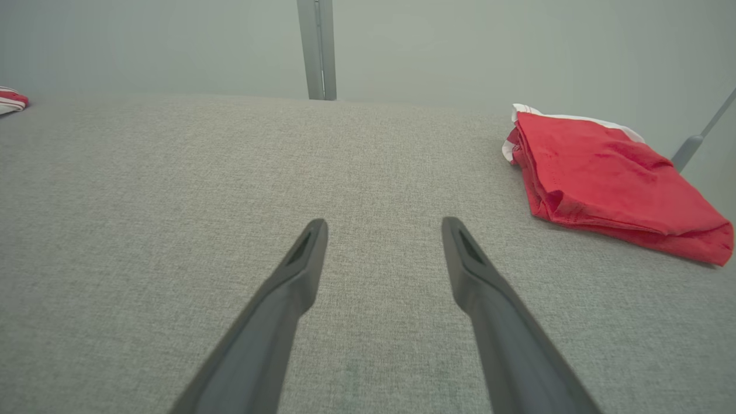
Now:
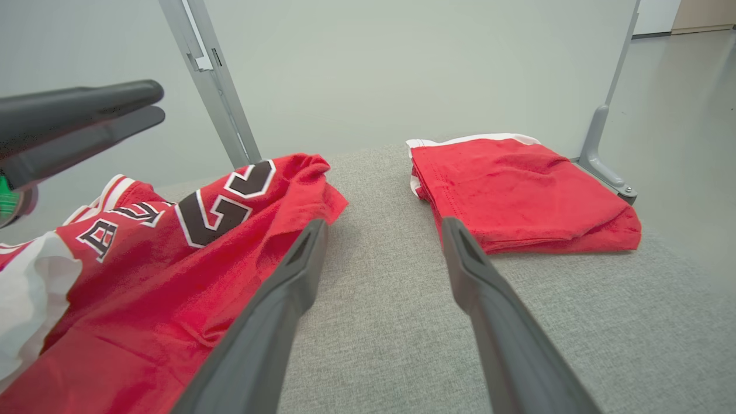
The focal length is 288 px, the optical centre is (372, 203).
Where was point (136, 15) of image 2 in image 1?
out of view
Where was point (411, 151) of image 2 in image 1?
[517, 114]
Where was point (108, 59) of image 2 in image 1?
out of view
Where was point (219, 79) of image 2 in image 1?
[320, 11]
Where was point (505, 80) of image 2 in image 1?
[606, 81]
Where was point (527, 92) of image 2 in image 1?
[623, 100]
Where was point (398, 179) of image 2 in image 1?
[489, 141]
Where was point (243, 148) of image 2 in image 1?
[323, 85]
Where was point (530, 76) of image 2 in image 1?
[633, 83]
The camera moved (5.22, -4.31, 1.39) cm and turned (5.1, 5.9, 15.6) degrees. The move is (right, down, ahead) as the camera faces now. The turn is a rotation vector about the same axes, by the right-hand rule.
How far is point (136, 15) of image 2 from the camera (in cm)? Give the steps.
Same point in image 1: out of view, so can't triangulate
Depth by eye ≈ 49.0 cm
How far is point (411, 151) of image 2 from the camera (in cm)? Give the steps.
Same point in image 1: (517, 114)
Lens distortion: small
With the camera's turn undone = (517, 114) rotated by (-5.1, -5.9, -15.6) degrees = (455, 115)
Shift in x = 455 − 411 = 44 px
Pixels from centre = 455 − 372 = 83 px
Depth = (focal length × move right − pixels from centre × move ahead) ÷ shift = (288 × 5.22 − 83 × 1.39) ÷ 44 = (1503.36 − 115.37) ÷ 44 = 1387.99 ÷ 44 = 31.5 cm
